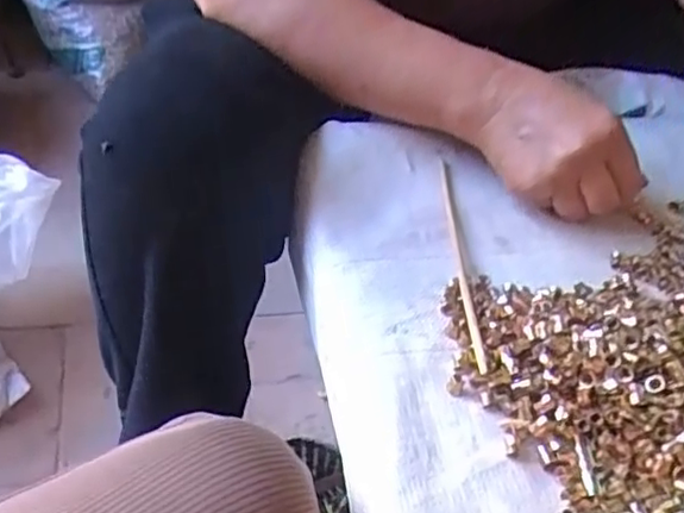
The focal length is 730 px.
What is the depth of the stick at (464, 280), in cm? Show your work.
Endpoints: (439, 163), (483, 375)
Actual size ≈ 14.6 cm
Size in pixels = √((483 - 439)² + (375 - 163)²) = 217 px
Depth = focal length × actual size / size in pixels = 730 × 14.6 / 217 = 49.1 cm
